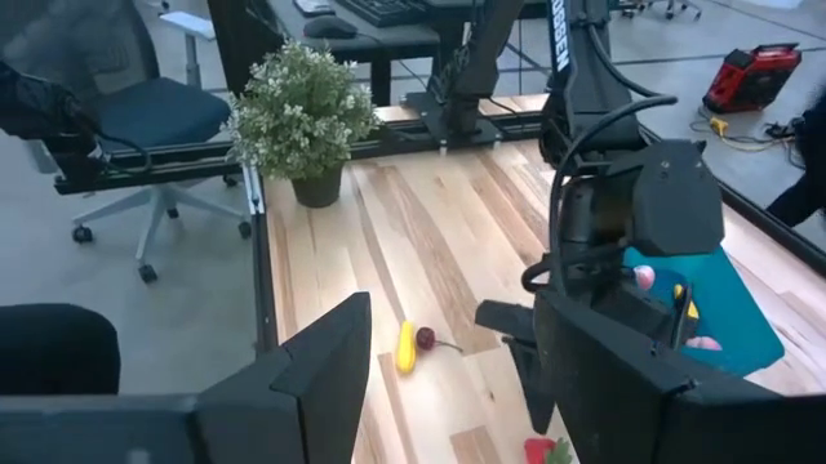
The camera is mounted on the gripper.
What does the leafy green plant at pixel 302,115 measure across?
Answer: around 136 mm
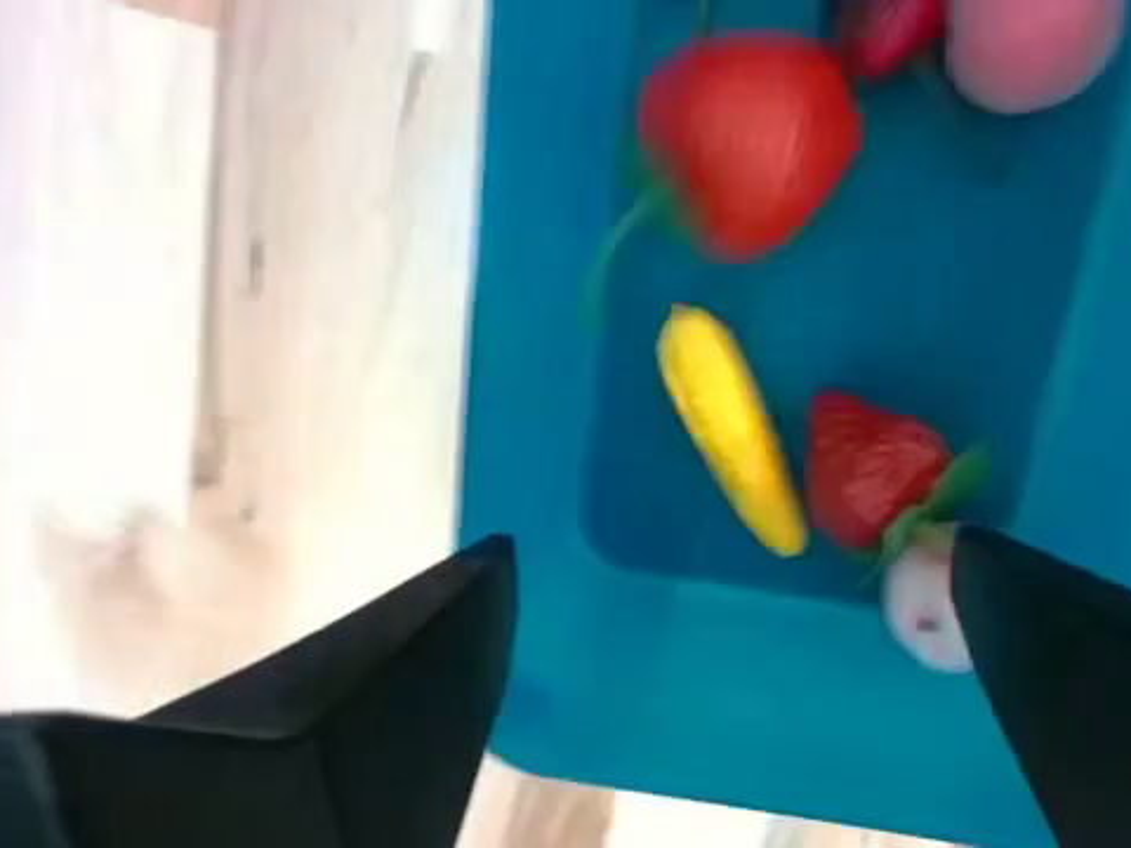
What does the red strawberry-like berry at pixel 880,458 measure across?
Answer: around 26 mm
